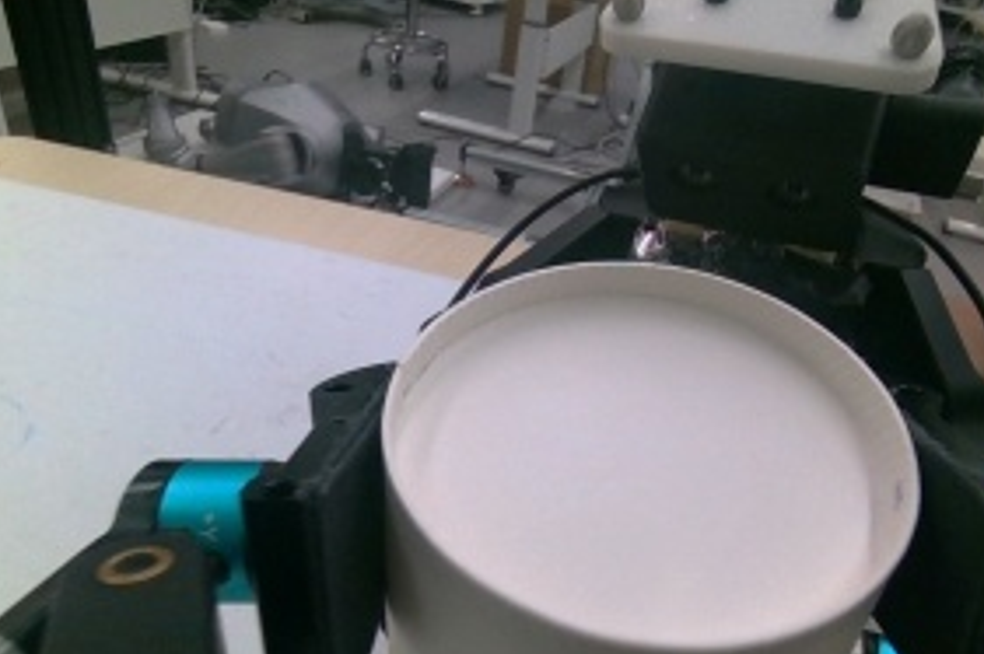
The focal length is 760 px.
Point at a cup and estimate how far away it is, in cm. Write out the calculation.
Position in the image: (646, 519)
Endpoints: (390, 547), (908, 547)
Apparent span = 908 - 390 = 518 px
Real span ≈ 5.4 cm
Depth = focal length · real span / apparent span = 760 · 5.4 / 518 = 7.9 cm
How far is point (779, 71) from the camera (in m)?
0.118
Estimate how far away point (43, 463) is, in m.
0.298
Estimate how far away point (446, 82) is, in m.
3.092
